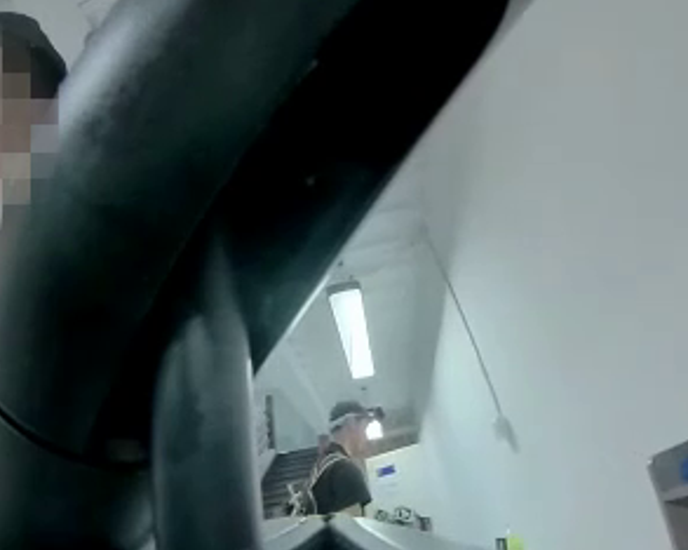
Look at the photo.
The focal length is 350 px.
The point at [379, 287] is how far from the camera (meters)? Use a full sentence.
The point at [379, 287] has a depth from the camera of 2.524 m.
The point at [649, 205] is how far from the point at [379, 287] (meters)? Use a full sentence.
The segment joining the point at [379, 287] and the point at [649, 205] has a length of 2.059 m.
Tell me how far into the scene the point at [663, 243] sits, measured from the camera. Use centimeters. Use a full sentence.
The point at [663, 243] appears at a camera distance of 47.3 cm.
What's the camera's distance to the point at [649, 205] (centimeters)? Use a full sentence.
The distance from the camera to the point at [649, 205] is 49.2 cm.
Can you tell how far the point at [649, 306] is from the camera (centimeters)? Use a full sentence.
From the lens, the point at [649, 306] is about 52.8 cm away.
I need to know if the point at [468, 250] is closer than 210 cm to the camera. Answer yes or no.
Yes
